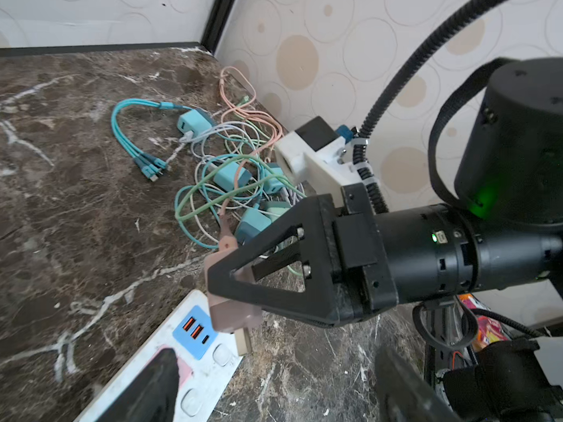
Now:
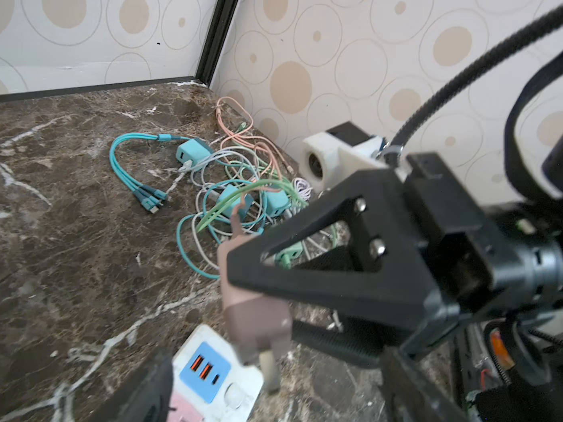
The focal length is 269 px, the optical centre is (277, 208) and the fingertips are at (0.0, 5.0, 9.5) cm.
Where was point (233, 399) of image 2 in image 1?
[221, 358]
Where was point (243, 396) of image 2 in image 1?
[229, 355]
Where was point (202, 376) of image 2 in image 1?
[193, 335]
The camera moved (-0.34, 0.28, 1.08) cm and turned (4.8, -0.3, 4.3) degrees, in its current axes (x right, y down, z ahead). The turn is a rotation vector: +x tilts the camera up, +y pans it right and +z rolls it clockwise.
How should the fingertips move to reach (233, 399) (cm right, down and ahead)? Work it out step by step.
In image 1: (221, 358)
Lens distortion: small
Without the rotation = (221, 358) rotated by (-4.8, 0.3, -4.3) degrees = (232, 393)
Shift in y = 393 - 399 = -6 px, too small to triangulate
Estimated depth ≈ 22.7 cm
Right of the camera ≈ -3.7 cm
Down from the camera ≈ 15.1 cm
From the fingertips = (right, down, depth) - fingertips = (-3.7, 15.1, 22.7) - (0.0, 5.0, 9.5) = (-3.7, 10.1, 13.2) cm
Between the fingers? no
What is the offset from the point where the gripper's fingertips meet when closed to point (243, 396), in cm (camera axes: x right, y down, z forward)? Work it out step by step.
In image 1: (229, 355)
Lens distortion: small
Without the rotation = (229, 355) rotated by (-4.8, 0.3, -4.3) degrees = (241, 389)
Shift in y = 389 - 396 = -7 px, too small to triangulate
Estimated depth ≈ 23.2 cm
Right of the camera ≈ -3.0 cm
Down from the camera ≈ 15.2 cm
From the fingertips = (right, down, depth) - fingertips = (-3.0, 15.2, 23.2) - (0.0, 5.0, 9.5) = (-3.0, 10.2, 13.7) cm
Between the fingers? no
